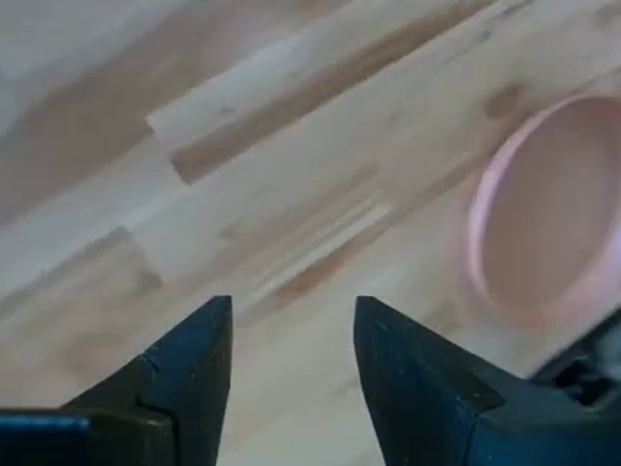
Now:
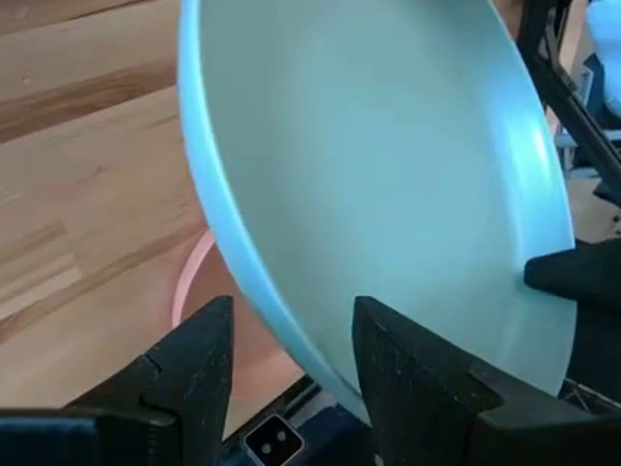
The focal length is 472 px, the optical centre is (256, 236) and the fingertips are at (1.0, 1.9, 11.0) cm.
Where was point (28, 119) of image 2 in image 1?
[346, 77]
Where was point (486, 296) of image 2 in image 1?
out of view
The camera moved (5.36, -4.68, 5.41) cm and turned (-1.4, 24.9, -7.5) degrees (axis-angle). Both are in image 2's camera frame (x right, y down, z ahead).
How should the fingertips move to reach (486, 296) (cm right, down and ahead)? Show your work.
Same point in image 1: out of view, so can't triangulate
Depth ≈ 18.5 cm
Right of the camera = (x - centre x) · depth / focal length = (486 - 256) · 18.5 / 472 = 9.0 cm
Down from the camera = (y - centre y) · depth / focal length = (296 - 236) · 18.5 / 472 = 2.4 cm
Offset = (right, down, depth) - fingertips = (9.0, 2.4, 18.5) - (1.0, 1.9, 11.0) = (8.0, 0.5, 7.5) cm
Between the fingers? no
